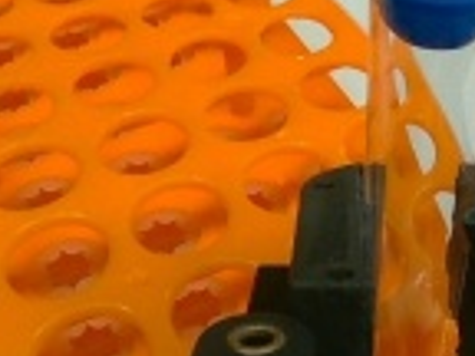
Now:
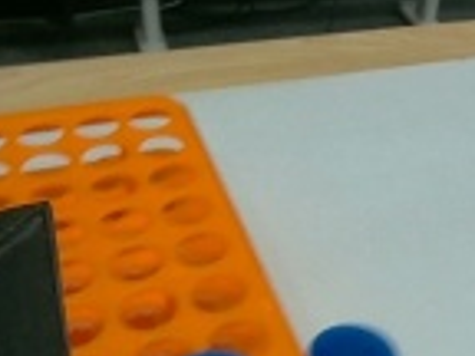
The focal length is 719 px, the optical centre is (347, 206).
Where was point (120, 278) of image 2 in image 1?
[162, 31]
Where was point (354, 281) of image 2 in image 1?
hidden
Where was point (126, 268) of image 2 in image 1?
[167, 21]
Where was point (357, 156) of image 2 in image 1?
out of view
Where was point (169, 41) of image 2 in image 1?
out of view
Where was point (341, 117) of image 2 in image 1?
out of view
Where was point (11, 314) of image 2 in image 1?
on the gripper
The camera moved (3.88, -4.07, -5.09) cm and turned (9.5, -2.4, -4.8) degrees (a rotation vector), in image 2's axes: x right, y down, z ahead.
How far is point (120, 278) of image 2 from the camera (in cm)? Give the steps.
Same point in image 1: (162, 31)
Lens distortion: small
Without the rotation = (162, 31) rotated by (-9.5, 2.4, 4.8) degrees = (208, 141)
Parallax in y = 141 - 278 = -137 px
Pixels from centre = 141 - 206 = -65 px
Depth = (focal length × move down - pixels from centre × move ahead) / parallax = (719 × (-4.07) - (-65) × (-5.09)) / (-137) = (-2926.33 - 330.85) / (-137) = -3257.18 / (-137) = 23.8 cm
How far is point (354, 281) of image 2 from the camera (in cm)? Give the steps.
Same point in image 1: hidden, so can't triangulate
Depth by eye ≈ 31.0 cm
